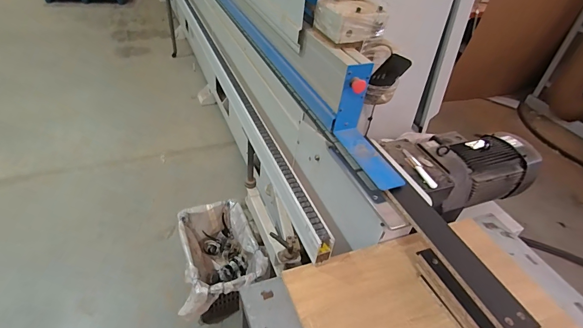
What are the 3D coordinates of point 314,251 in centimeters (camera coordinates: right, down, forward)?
(5.2, 20.7, 79.3)

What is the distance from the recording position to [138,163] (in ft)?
6.822

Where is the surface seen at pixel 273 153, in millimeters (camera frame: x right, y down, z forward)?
(-56, -30, 994)

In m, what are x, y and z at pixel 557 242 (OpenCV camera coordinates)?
(1.707, 0.510, 2.271)

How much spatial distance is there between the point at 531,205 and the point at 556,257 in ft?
1.065

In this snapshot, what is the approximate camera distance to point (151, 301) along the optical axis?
4.787 feet

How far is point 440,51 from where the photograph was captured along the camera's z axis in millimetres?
1361

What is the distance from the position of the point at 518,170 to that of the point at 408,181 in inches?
20.11

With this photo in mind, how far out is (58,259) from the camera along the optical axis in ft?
5.188

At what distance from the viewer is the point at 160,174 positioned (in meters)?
2.048

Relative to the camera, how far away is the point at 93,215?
176.8 cm

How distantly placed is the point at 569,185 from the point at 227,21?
232.9 centimetres

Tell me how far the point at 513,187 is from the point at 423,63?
0.578 m

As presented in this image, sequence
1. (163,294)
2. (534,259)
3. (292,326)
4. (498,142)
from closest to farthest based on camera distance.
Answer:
1. (292,326)
2. (534,259)
3. (498,142)
4. (163,294)

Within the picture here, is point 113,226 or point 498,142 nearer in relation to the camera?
point 498,142

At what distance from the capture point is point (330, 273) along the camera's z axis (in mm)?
812

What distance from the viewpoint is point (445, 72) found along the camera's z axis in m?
1.426

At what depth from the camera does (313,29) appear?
1.064 m

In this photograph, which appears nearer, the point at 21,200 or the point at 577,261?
the point at 21,200

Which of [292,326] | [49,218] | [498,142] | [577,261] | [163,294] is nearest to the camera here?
[292,326]

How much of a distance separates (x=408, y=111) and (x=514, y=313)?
1038 mm

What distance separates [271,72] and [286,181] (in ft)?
2.333

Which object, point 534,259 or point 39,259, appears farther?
point 39,259
